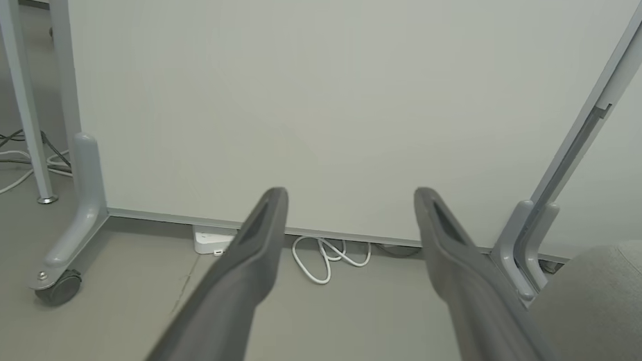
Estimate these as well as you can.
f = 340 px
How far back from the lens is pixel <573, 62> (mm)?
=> approximately 601 mm
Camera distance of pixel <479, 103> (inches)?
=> approximately 25.4 in
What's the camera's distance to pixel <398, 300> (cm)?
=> approximately 76.6 cm
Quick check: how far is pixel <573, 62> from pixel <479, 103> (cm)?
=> approximately 19.9 cm
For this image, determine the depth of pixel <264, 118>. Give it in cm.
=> approximately 66.0 cm
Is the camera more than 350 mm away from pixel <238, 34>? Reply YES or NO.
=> YES
